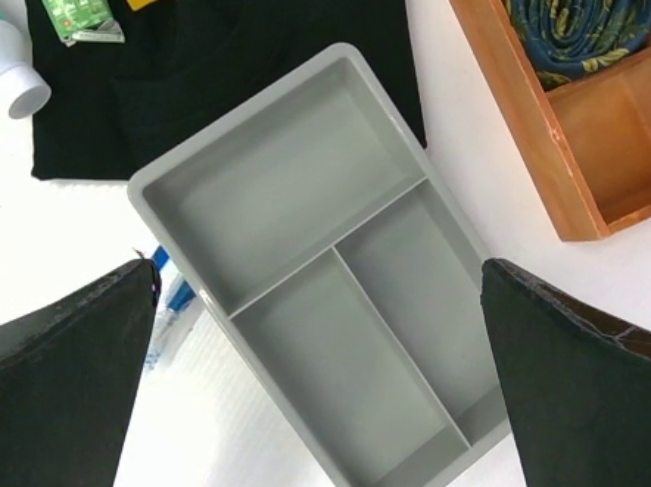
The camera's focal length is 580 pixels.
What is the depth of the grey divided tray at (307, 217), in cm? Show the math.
True size ≈ 23.3 cm
Edge pixels: (234, 110), (470, 464)
Size in pixels = √((470 - 234)² + (464 - 110)²) = 425 px
Depth = focal length × true size / size in pixels = 580 × 23.3 / 425 = 31.8 cm
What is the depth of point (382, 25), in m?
0.352
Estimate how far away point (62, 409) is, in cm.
9.5
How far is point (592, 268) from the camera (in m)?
0.372
